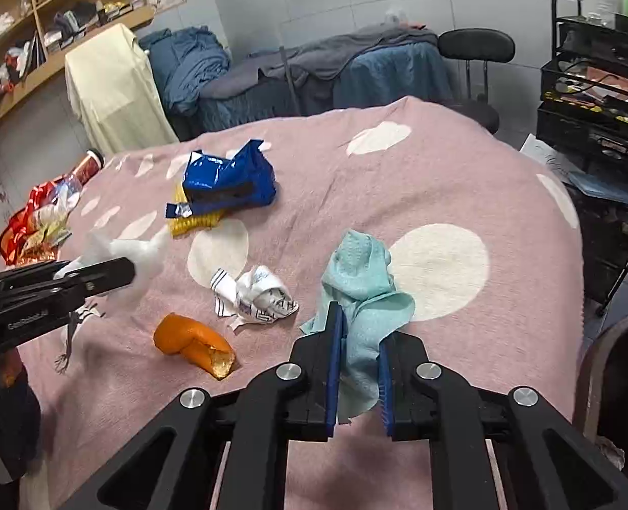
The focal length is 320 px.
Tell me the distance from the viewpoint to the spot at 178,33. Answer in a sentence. The distance from the camera to the spot at 178,33 is 190.2 cm.
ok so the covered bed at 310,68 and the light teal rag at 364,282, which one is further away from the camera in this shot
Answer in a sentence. Between the covered bed at 310,68 and the light teal rag at 364,282, the object deeper in the scene is the covered bed.
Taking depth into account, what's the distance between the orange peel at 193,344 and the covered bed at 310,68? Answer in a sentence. Measured point to point, the orange peel at 193,344 and the covered bed at 310,68 are 85.6 cm apart.
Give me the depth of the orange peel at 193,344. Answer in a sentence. From where the picture was taken, the orange peel at 193,344 is about 22.6 cm away.
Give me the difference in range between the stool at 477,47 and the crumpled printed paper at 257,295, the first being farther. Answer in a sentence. The front-to-back separation from the crumpled printed paper at 257,295 back to the stool at 477,47 is 61.7 cm.
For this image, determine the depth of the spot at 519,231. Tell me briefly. The camera depth at the spot at 519,231 is 17.3 cm.
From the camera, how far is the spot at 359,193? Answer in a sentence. The camera sees the spot at 359,193 at a depth of 24.3 cm.
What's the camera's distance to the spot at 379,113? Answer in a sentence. The distance from the camera to the spot at 379,113 is 33.4 cm.
